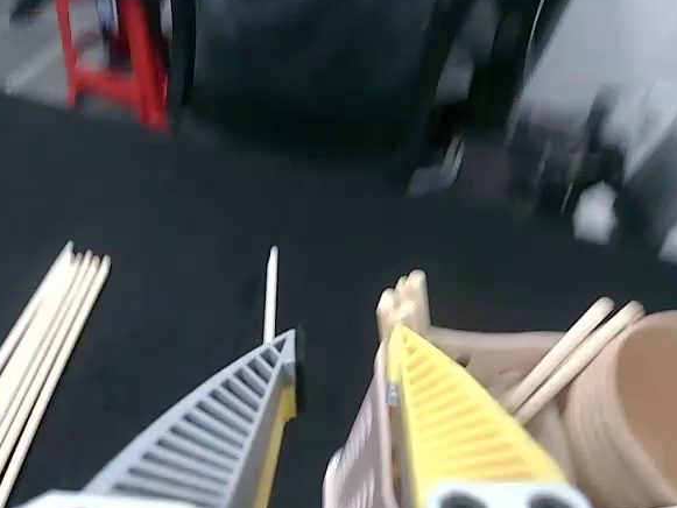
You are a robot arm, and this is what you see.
The distance from the camera to point (155, 297) is thirty-seven centimetres.
The estimated depth of point (0, 407) from the camera is thirty-one centimetres.
Looking through the camera, the chopstick at (272, 288) is about thirty-nine centimetres away.
The depth of point (517, 169) is one hundred fifty-eight centimetres.
The segment joining the chopstick at (272, 288) and point (156, 262) has a length of nine centimetres.
From the viewpoint of this photo, point (156, 262) is thirty-nine centimetres away.
Point (89, 71) is at a depth of one hundred forty-two centimetres.
